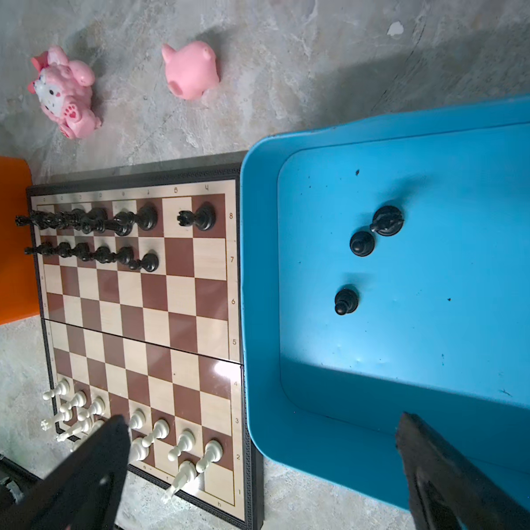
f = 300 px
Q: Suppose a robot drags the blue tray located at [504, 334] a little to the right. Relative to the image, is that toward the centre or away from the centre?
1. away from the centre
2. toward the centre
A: 1
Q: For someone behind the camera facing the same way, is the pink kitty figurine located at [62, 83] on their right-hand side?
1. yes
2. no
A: 2
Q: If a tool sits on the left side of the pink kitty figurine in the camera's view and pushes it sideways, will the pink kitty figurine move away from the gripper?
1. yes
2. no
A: 2
